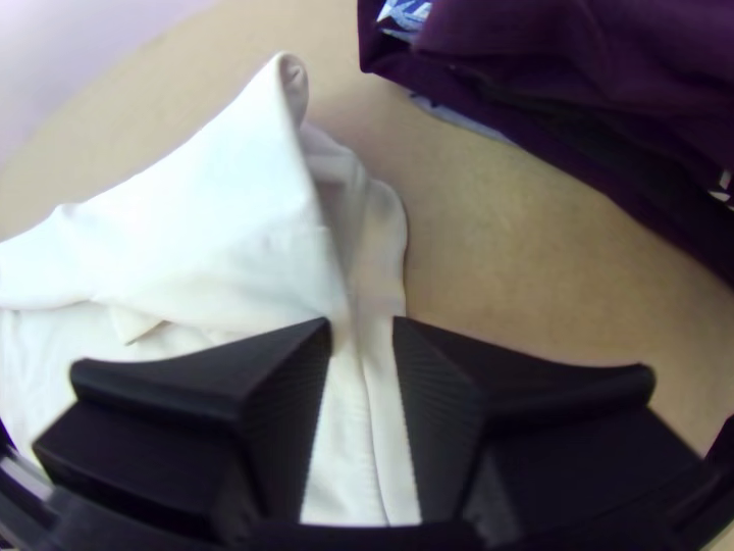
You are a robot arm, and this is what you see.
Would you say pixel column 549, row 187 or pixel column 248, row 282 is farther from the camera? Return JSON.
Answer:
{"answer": "pixel column 549, row 187"}
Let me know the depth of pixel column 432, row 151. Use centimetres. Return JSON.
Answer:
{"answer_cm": 15.8}
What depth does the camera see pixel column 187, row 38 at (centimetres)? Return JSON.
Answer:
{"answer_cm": 25.1}
